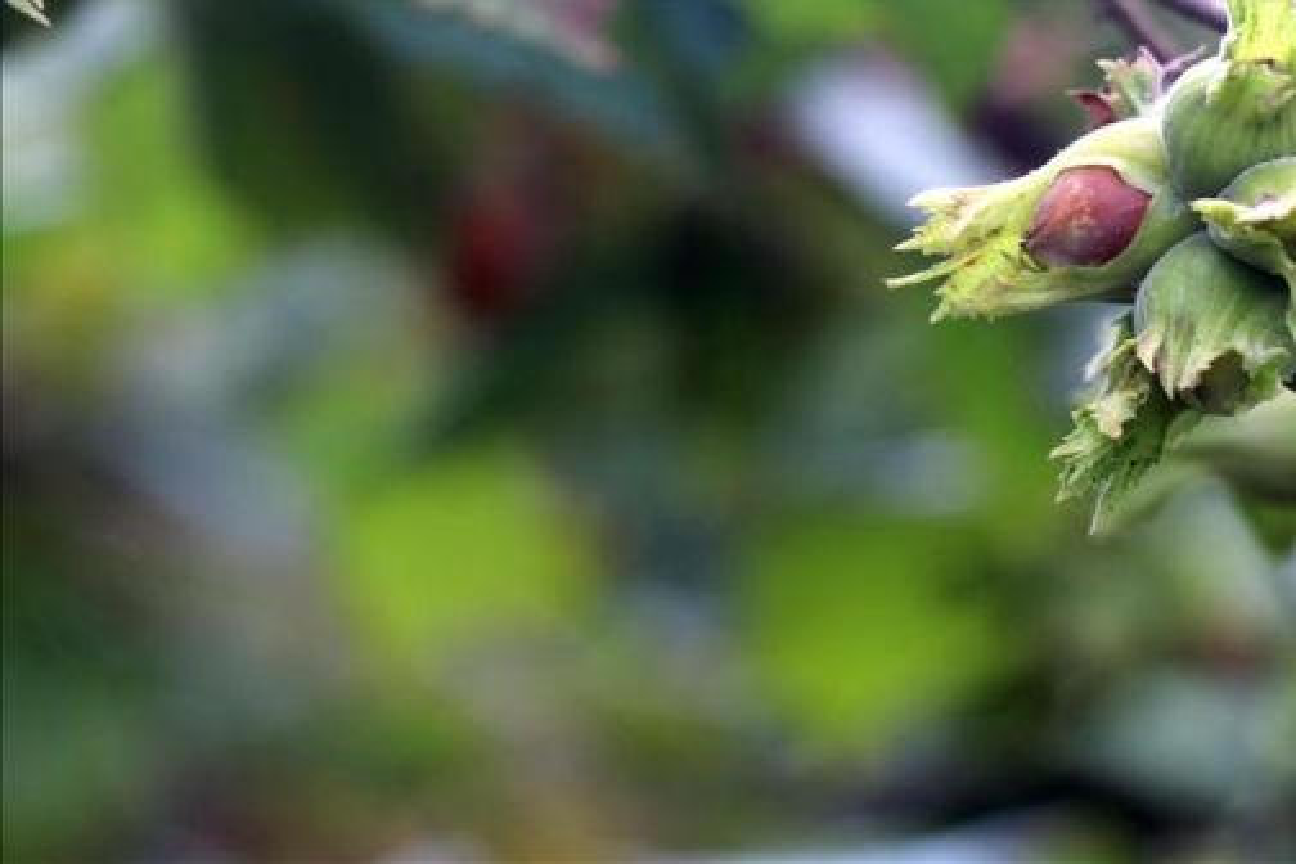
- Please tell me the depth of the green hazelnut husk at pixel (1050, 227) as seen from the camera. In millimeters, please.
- 486 millimetres
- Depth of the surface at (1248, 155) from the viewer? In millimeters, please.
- 487 millimetres
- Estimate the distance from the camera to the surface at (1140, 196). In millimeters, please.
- 492 millimetres
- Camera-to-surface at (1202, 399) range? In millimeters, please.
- 484 millimetres
